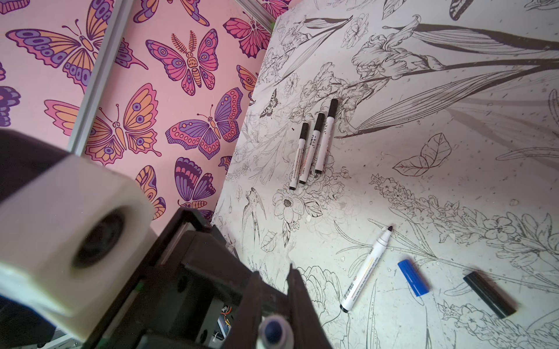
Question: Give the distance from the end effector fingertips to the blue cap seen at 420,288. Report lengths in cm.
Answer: 21.1 centimetres

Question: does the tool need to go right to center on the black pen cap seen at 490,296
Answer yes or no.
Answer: yes

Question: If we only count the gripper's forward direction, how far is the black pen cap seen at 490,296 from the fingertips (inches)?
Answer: 1.8 inches

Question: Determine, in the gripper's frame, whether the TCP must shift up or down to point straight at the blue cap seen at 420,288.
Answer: down

